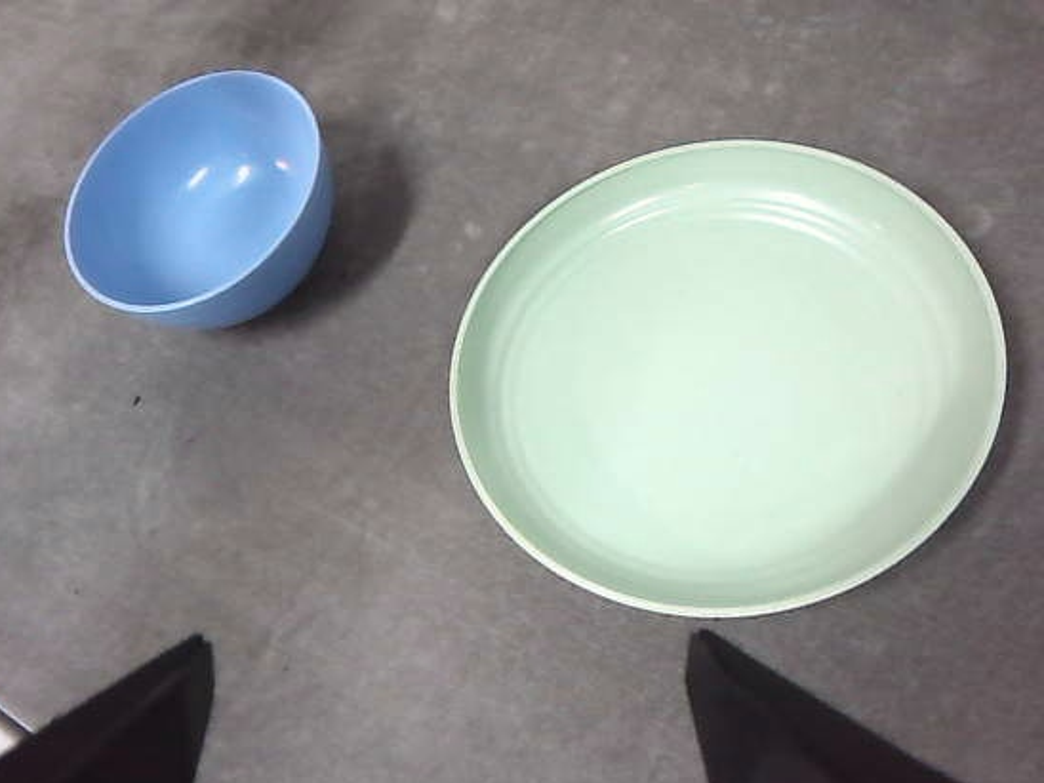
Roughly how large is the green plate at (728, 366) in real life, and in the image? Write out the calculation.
Physical span ≈ 19.9 cm
Edge pixels: (454, 424), (1001, 333)
Apparent span = √((1001 - 454)² + (424 - 333)²) = 555 px
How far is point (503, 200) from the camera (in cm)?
41.6
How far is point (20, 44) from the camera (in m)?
0.580
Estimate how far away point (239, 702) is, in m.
0.357
